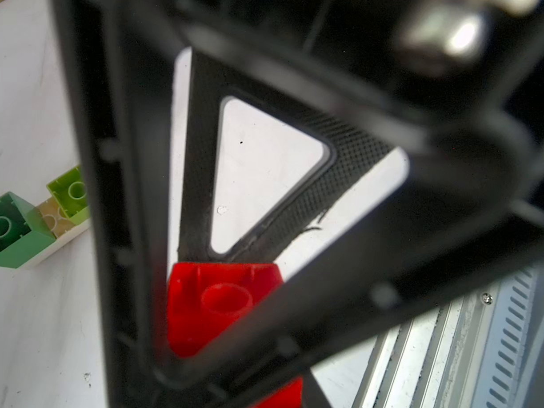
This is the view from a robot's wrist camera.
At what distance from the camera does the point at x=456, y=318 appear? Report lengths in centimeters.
32.0 centimeters
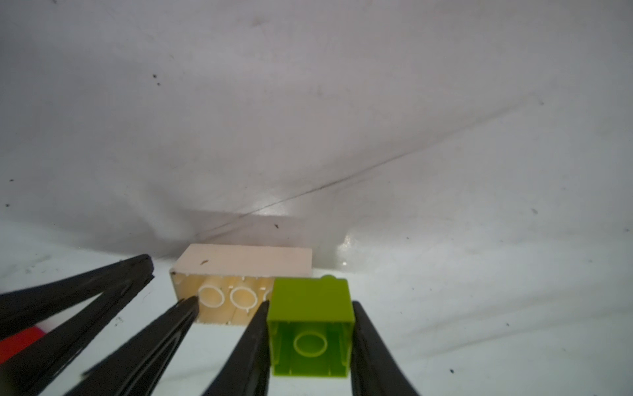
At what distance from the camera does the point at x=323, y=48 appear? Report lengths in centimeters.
8.4 centimeters
